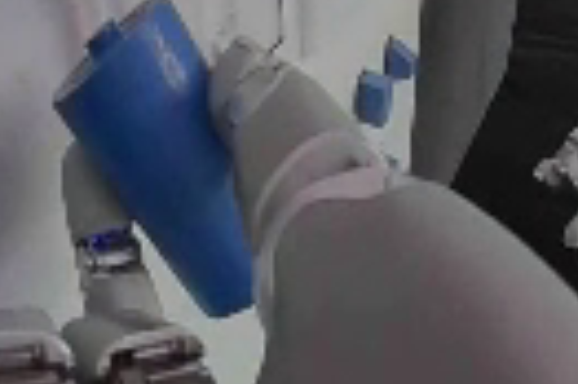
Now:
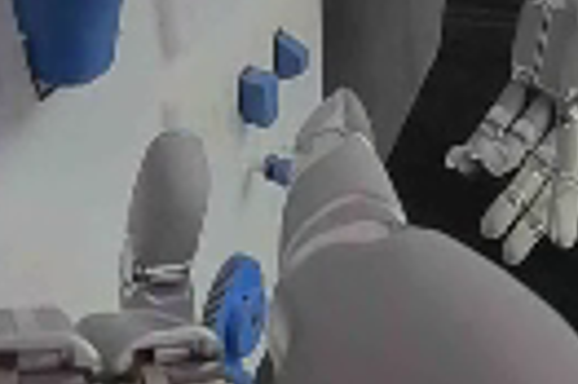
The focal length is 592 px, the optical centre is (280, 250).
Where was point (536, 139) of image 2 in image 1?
out of view
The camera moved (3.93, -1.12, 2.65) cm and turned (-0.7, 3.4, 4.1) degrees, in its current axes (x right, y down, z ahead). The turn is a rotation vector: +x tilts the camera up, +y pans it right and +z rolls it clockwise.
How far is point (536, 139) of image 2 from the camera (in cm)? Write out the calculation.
Match in image 1: out of view, so can't triangulate
Depth ~ 37.6 cm
